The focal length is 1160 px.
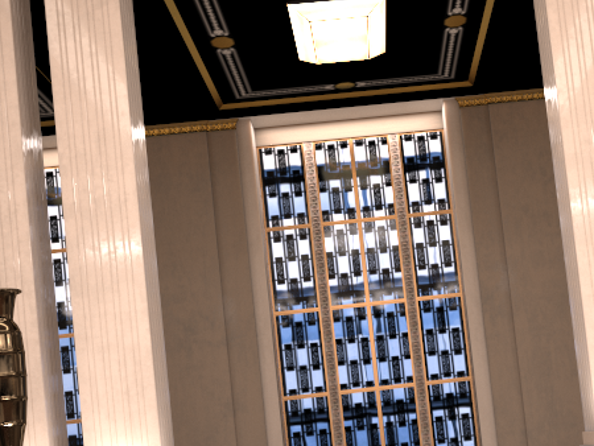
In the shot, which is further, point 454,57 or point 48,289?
point 454,57

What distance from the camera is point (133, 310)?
11078 mm

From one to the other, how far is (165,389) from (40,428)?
122cm

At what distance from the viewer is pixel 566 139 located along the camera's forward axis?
11080mm

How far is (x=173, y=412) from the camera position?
17.6 metres

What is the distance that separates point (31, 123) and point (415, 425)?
8.51 m

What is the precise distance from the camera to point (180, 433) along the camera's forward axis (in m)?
17.5

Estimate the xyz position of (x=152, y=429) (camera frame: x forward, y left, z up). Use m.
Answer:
(10.86, 1.33, -1.92)

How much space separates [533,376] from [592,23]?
737 cm

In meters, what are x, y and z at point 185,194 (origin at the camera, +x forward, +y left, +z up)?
(18.15, 1.67, 0.41)

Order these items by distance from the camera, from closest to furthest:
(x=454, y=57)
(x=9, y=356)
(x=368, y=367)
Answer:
(x=9, y=356) → (x=454, y=57) → (x=368, y=367)

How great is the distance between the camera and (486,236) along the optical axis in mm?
17733

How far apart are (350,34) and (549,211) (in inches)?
186

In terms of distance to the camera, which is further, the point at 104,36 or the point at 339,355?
the point at 339,355

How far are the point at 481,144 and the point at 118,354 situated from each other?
867 cm

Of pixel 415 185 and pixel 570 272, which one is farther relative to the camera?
pixel 415 185

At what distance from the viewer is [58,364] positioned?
11643mm

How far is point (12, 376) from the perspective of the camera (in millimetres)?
9640

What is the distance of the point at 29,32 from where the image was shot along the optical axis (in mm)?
12279

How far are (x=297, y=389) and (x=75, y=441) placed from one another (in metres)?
3.50

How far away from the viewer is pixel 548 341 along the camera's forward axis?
17341 mm

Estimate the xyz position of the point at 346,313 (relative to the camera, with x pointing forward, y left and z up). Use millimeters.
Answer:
(18304, -774, -1420)

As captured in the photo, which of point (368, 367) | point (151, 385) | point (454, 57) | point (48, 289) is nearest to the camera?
point (151, 385)
